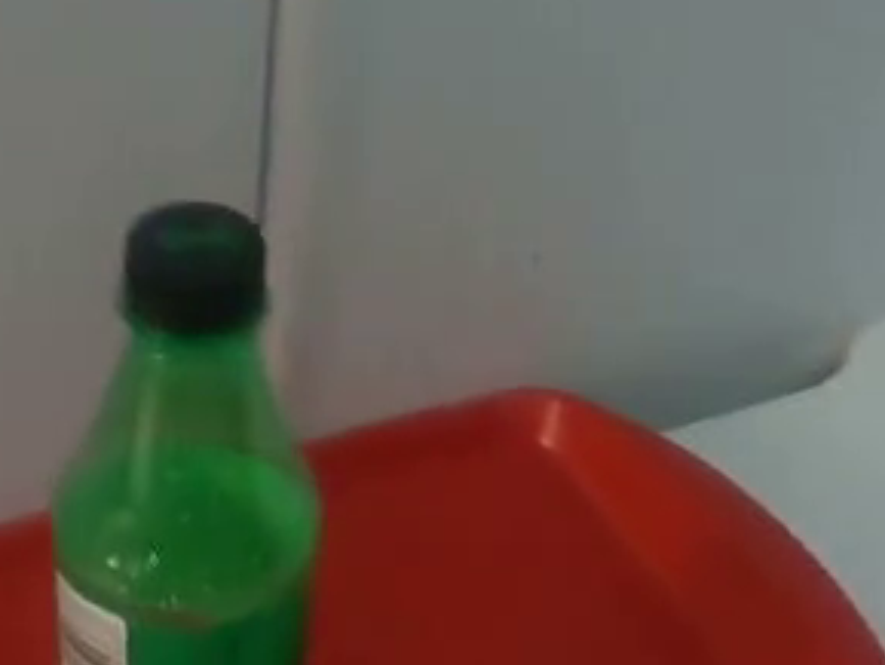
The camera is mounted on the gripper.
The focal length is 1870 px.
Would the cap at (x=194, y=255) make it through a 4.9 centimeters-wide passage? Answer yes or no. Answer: Yes
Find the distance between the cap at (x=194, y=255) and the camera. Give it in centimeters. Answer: 37.5 centimeters
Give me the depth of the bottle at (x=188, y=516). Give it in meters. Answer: 0.405 meters
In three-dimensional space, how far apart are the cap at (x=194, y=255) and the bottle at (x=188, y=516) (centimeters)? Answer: 6.3 centimeters
